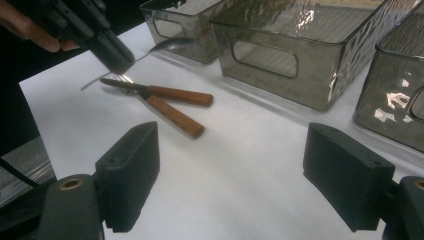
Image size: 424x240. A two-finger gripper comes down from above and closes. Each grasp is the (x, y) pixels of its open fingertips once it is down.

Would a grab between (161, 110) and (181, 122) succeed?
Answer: No

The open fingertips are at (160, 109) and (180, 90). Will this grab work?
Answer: No

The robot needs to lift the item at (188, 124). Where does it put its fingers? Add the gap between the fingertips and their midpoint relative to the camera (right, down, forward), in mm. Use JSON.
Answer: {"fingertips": [[161, 126], [184, 107]], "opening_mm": 38, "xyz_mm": [-46, -3, 262]}

